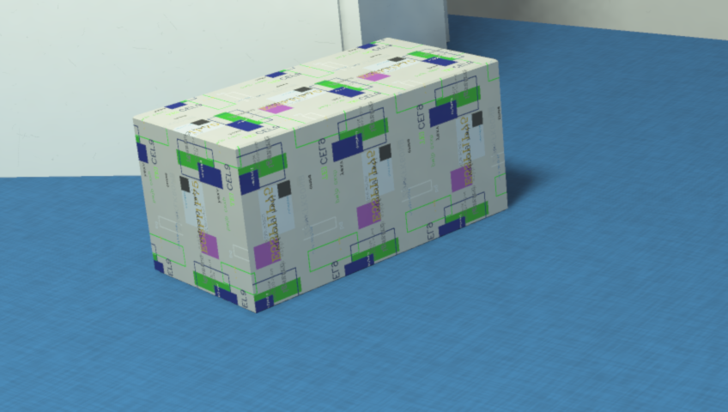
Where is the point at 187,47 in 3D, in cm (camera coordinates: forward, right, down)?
(75.0, -8.1, -7.3)

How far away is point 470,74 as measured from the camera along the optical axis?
65.9cm

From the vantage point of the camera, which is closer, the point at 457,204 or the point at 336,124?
the point at 336,124

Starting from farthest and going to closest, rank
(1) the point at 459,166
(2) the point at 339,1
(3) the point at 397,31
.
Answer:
(3) the point at 397,31, (2) the point at 339,1, (1) the point at 459,166

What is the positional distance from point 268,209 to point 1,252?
153 mm

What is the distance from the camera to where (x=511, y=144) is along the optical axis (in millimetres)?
771

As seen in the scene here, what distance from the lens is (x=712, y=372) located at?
21.04 inches

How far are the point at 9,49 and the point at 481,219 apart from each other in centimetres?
24.6

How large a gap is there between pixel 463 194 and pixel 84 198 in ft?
0.621

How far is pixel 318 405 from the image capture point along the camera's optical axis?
0.539m

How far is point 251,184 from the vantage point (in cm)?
59.8

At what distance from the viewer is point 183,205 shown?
630mm

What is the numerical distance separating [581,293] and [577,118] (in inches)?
8.27

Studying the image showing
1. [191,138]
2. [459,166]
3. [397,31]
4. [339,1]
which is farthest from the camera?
[397,31]

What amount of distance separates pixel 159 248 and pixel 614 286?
18.2cm

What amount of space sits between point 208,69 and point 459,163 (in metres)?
0.147

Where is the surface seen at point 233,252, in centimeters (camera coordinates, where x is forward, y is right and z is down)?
(61.2, -4.9, 1.8)

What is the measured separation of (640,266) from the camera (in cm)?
62.2

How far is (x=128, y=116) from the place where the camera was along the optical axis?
76.9 centimetres

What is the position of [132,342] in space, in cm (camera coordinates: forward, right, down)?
(60.0, -8.5, 5.0)

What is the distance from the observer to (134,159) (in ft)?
2.548

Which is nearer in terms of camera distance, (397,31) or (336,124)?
(336,124)
